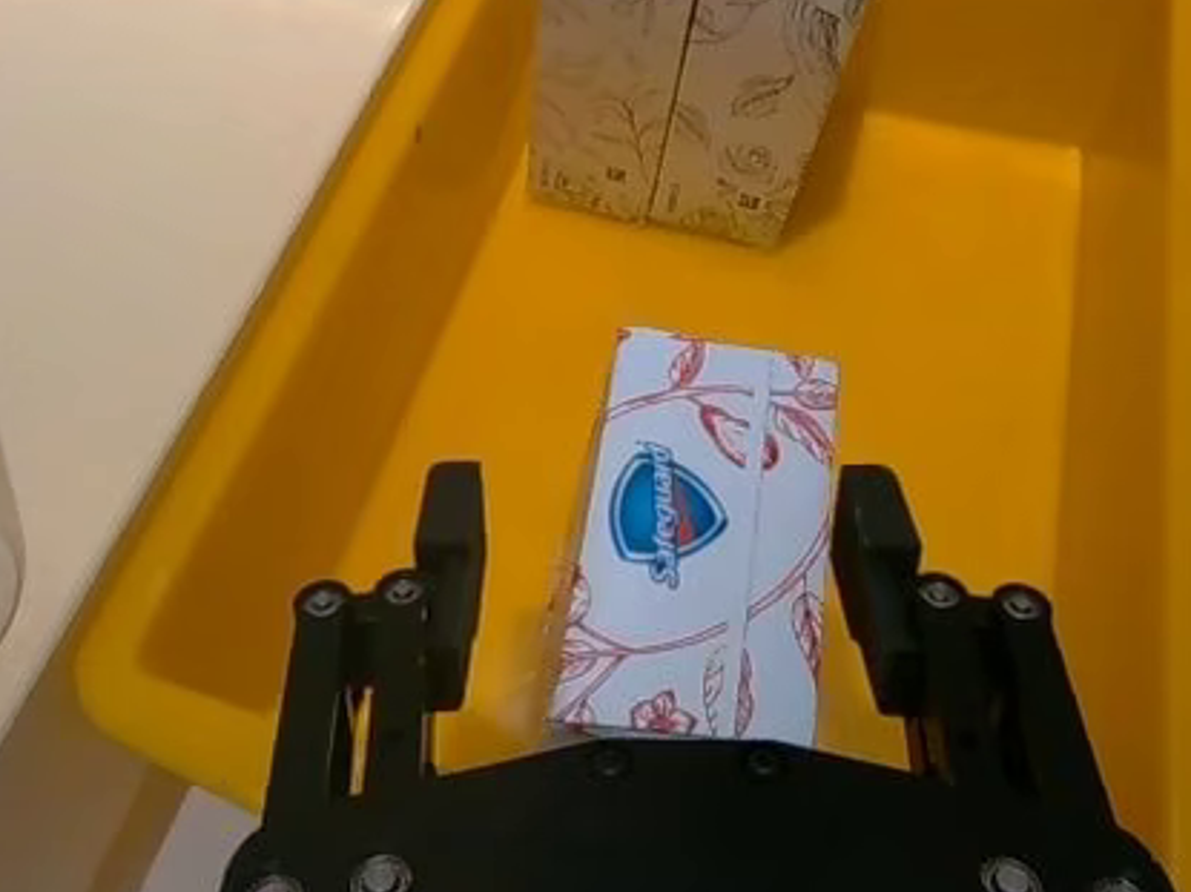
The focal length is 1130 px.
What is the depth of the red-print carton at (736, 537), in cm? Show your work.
True size ≈ 3.4 cm
Edges: (584, 526), (828, 544)
Size in pixels = √((828 − 584)² + (544 − 526)²) = 245 px
Depth = focal length × true size / size in pixels = 1130 × 3.4 / 245 = 15.7 cm
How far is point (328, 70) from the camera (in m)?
0.360
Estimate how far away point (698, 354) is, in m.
0.172
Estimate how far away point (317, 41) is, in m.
0.368
